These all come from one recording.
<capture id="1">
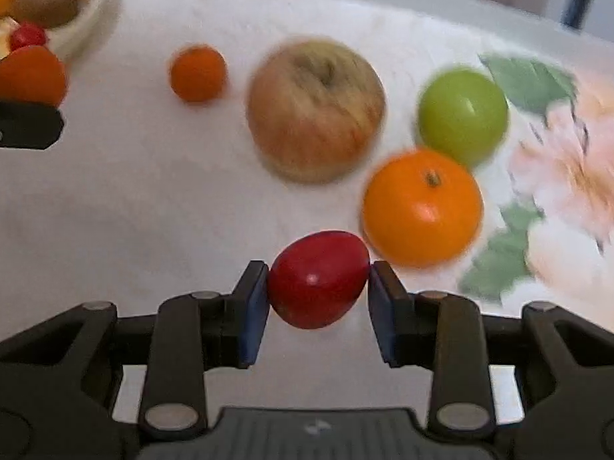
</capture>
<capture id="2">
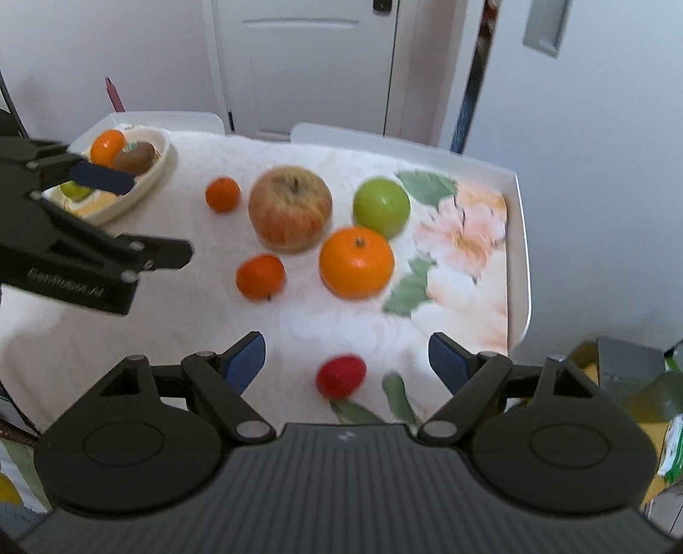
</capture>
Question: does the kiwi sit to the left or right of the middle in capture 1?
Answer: left

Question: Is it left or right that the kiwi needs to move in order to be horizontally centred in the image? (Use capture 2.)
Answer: right

